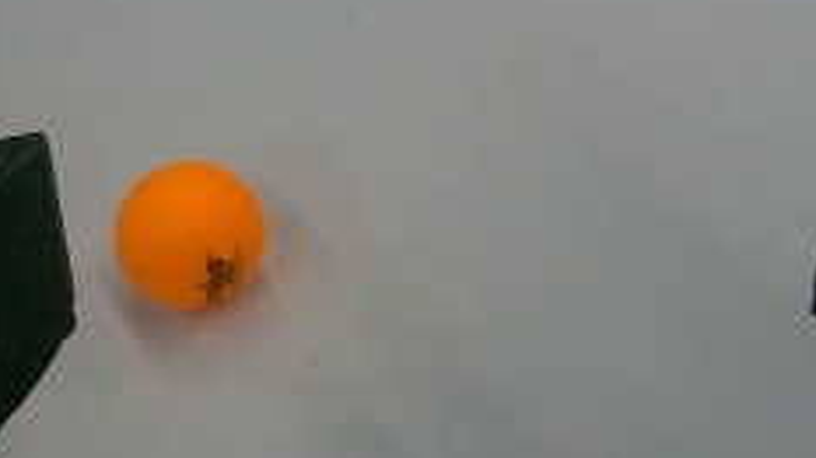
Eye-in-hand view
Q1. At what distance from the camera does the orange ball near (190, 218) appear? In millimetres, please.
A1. 194 mm

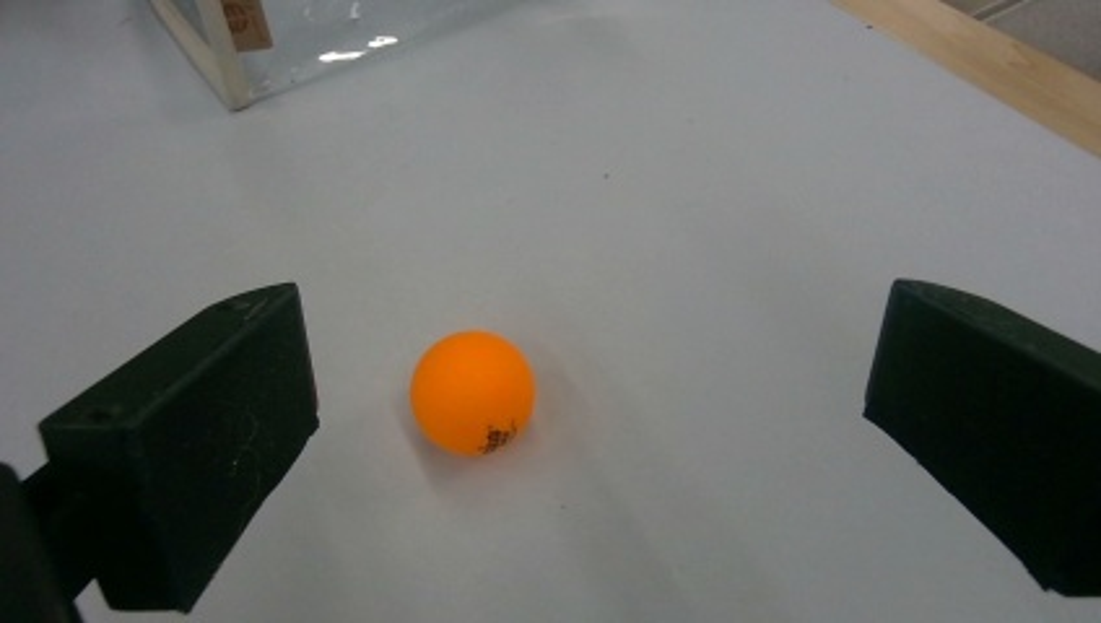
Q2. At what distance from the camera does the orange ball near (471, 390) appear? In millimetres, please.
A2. 170 mm

